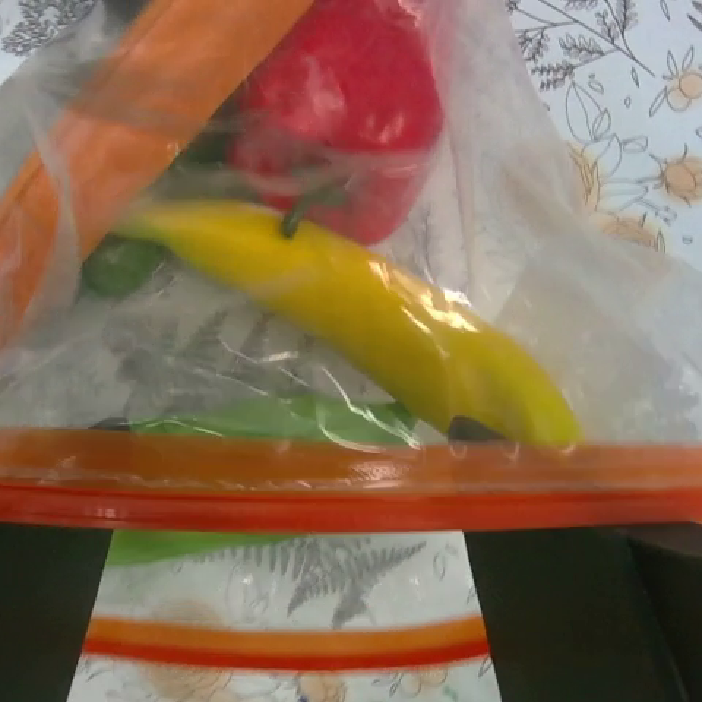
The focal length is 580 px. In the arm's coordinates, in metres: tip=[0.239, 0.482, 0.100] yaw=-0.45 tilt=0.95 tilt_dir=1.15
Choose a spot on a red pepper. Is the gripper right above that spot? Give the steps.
Red pepper: at (342, 103)
Going straight down, the gripper lands at: (301, 420)
Offset right in the image: about 0.017 m
Offset up in the image: about 0.110 m
Image right, in the arm's axes = (cos(yaw), sin(yaw)) = (cos(-0.45), sin(-0.45)) = (0.900, -0.435)
Image up, in the arm's axes = (-sin(yaw), cos(yaw)) = (0.435, 0.900)
Move = offset right * image right + offset up * image up = 0.017 * (0.900, -0.435) + 0.110 * (0.435, 0.900) = (0.063, 0.092) m
Goal = tip + move = (0.239, 0.482) + (0.063, 0.092) = (0.302, 0.574) m
Length of the move = sqrt(0.063^2 + 0.092^2) = 0.112 m
Lined up (within 0.02 m)? 0.112 >= 0.02, so no
